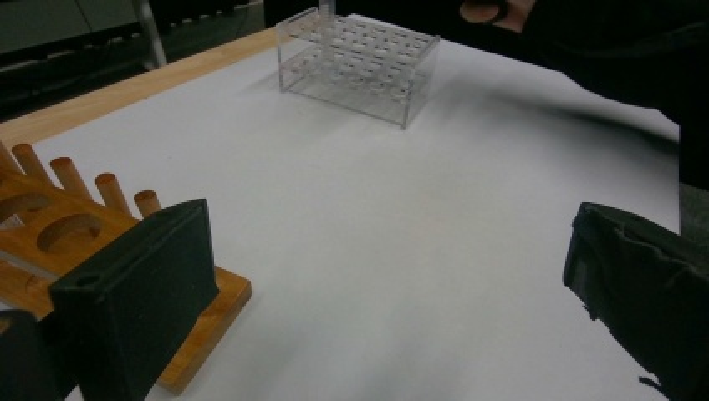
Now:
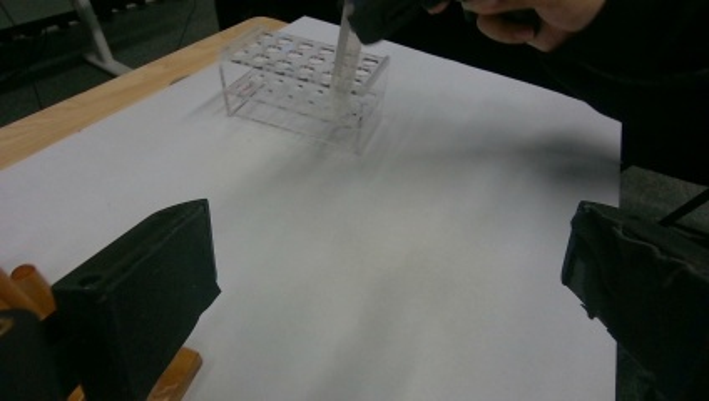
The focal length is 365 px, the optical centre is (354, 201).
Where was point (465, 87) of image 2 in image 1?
[512, 78]
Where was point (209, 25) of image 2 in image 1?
hidden
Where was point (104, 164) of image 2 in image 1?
[167, 125]
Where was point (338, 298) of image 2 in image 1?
[384, 250]
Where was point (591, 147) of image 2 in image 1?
[645, 135]
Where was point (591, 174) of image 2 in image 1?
[646, 159]
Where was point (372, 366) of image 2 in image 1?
[418, 312]
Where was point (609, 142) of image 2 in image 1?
[666, 132]
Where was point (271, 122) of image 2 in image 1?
[321, 98]
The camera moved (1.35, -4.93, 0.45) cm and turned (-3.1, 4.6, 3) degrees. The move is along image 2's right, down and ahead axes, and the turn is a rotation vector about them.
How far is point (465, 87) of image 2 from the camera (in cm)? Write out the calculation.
Same point in image 1: (512, 78)
Lens distortion: small
With the camera's turn undone = (512, 78) rotated by (3.1, -4.6, -3) degrees = (474, 52)
Shift in y = 52 - 87 = -35 px
Pixels from centre = 52 - 201 = -149 px
Depth = (focal length * move down - pixels from centre * move ahead) / shift = (365 * (-4.93) - (-149) * 0.45) / (-35) = (-1799.45 - (-67.05)) / (-35) = -1732.4 / (-35) = 49.5 cm
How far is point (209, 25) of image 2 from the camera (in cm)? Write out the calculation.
Same point in image 1: hidden, so can't triangulate
Depth ~ 199.5 cm
